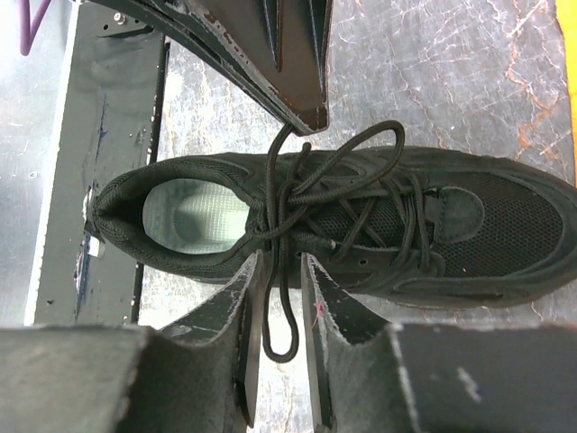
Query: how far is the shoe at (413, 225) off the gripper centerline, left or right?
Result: right: 6 cm
